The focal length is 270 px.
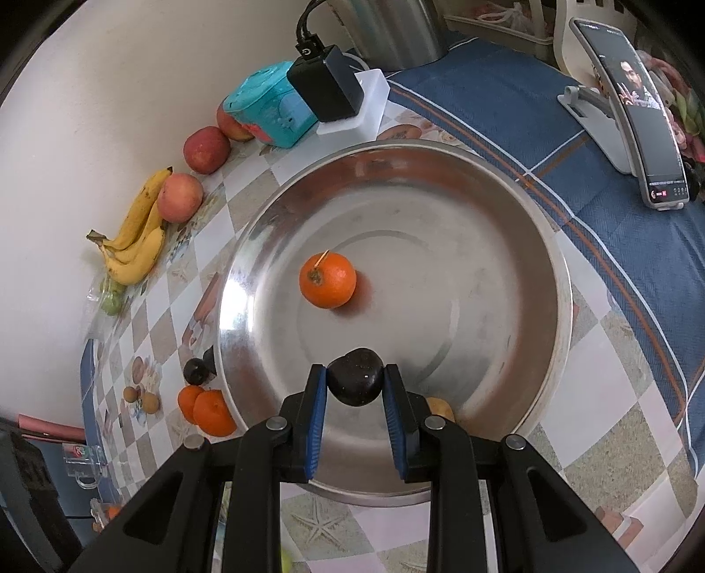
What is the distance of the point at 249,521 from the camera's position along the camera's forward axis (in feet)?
0.133

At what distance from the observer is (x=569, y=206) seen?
135 millimetres

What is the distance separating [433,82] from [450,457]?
0.332 metres

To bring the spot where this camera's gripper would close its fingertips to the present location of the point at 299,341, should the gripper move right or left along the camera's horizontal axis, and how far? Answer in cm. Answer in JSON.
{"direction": "left", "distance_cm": 3.9}

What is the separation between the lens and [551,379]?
9.5cm

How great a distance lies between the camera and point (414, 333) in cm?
16.3

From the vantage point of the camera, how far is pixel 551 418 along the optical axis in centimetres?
11.4

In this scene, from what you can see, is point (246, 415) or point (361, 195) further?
point (361, 195)

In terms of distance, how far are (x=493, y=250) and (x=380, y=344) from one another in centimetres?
9.3

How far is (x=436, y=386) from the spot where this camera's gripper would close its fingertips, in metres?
0.054

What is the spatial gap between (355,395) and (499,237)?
4.90 inches

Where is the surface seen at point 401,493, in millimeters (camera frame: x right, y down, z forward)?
(25, 96, 110)

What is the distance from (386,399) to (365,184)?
0.524ft

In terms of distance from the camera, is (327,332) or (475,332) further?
(327,332)

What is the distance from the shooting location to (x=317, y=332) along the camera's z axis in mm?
192

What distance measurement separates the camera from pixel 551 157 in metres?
0.147

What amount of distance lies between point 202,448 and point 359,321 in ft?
0.433

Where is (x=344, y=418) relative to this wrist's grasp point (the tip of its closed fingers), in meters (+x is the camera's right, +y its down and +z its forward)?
(-0.006, 0.039, 0.036)

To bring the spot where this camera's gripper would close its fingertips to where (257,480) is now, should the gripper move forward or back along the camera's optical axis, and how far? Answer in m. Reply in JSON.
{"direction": "back", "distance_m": 0.077}

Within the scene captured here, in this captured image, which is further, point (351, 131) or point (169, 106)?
point (169, 106)

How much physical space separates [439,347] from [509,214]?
9.1cm

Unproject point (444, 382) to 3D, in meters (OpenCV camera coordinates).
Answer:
(0.054, 0.047, 0.147)

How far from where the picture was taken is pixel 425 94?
0.702ft

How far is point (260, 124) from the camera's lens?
0.232 m

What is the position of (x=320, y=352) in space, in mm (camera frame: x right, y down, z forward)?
(-22, 35, 186)

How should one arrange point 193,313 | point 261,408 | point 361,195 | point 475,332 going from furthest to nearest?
1. point 193,313
2. point 361,195
3. point 261,408
4. point 475,332

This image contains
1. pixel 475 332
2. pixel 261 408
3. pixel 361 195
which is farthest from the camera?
pixel 361 195
